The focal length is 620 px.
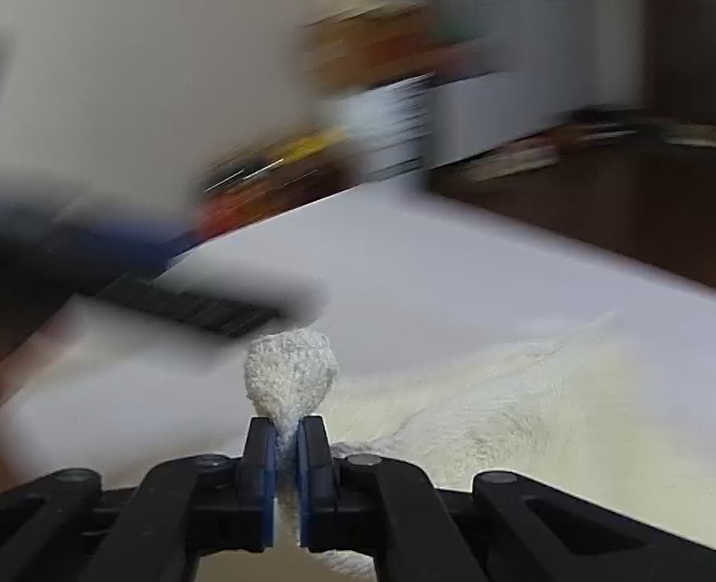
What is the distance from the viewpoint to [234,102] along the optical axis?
199.4cm

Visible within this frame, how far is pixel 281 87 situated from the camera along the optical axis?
2.104 metres

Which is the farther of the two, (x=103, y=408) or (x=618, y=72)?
(x=618, y=72)

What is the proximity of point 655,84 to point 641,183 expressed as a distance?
0.999 metres

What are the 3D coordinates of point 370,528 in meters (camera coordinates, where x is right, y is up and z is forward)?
(0.003, -0.037, 0.092)

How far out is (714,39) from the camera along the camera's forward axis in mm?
2603

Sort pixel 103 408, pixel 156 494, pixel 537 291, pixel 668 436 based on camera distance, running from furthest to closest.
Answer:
pixel 537 291, pixel 103 408, pixel 668 436, pixel 156 494

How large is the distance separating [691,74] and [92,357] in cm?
332.6

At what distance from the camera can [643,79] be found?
3.020 m

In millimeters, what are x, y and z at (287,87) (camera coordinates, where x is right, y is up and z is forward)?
(-239, 726, 2126)

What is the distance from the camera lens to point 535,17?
249.9 centimetres

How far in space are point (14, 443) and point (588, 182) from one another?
2.474 metres

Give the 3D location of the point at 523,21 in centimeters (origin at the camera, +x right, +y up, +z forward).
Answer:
(74.0, 114.8, 243.9)

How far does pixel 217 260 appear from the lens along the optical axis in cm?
46.8

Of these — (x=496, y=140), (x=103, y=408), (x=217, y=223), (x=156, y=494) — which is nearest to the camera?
(x=156, y=494)

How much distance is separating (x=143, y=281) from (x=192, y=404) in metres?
0.150

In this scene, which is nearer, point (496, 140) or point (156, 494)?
point (156, 494)

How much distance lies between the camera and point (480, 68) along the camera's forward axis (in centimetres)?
233.0

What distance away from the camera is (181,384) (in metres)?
0.327

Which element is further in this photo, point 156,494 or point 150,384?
point 150,384

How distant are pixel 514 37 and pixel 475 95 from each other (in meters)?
0.369

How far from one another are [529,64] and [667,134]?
1011 millimetres

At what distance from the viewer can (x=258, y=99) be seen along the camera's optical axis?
6.753 ft
